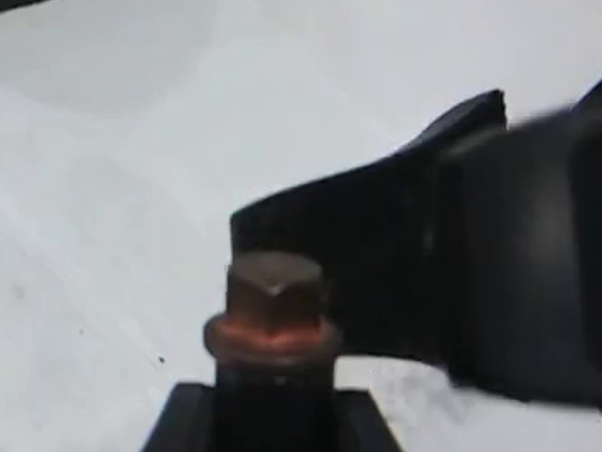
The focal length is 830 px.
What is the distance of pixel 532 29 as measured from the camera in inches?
22.16

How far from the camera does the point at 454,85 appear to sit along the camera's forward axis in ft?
2.000

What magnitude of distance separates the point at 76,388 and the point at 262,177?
0.697 feet

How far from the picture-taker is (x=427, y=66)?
617 millimetres

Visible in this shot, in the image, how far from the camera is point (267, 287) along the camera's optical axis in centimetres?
10.0

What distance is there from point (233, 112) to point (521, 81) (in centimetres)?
20.0

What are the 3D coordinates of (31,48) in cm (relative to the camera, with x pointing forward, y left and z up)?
(54.4, 17.9, 11.8)

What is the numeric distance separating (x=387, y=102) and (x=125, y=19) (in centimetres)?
20.9

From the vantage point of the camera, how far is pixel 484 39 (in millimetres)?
585

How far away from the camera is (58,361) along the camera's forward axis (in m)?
0.377

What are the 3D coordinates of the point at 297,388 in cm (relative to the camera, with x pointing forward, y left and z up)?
(10.1, 0.0, -2.0)

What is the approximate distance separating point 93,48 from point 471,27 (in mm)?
264

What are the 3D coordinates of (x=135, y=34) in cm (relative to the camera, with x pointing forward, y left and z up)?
(60.4, 12.2, 14.1)

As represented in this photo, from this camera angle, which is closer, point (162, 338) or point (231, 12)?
point (162, 338)

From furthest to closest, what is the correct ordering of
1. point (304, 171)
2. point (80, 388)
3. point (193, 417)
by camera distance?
1. point (304, 171)
2. point (80, 388)
3. point (193, 417)

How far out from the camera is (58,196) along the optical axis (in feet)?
1.488

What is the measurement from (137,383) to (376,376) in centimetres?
13.5

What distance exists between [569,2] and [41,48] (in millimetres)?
346

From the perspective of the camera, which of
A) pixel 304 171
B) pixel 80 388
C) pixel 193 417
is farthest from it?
pixel 304 171

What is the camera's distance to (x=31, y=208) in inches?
17.30

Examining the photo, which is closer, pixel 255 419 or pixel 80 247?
pixel 255 419

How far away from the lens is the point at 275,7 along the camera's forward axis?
67.8cm
